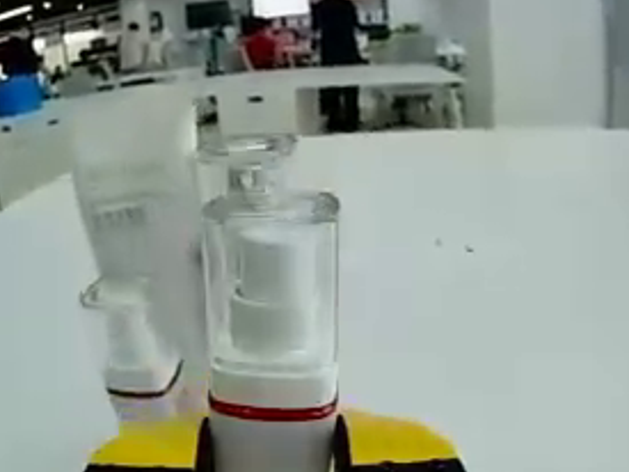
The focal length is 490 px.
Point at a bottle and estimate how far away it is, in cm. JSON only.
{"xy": [268, 239], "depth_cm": 8.9}
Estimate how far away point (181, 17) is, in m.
5.38
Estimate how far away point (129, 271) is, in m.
0.18
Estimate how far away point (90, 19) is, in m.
5.24
